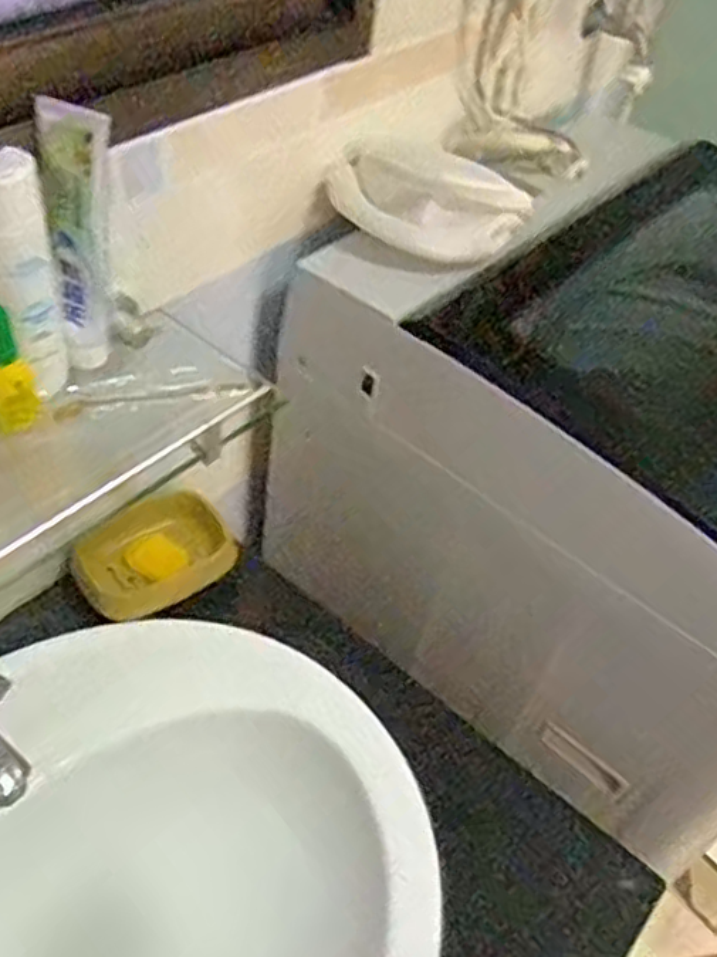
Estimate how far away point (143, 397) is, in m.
0.637
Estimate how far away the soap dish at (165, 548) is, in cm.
83.8
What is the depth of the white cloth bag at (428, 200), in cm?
80.0
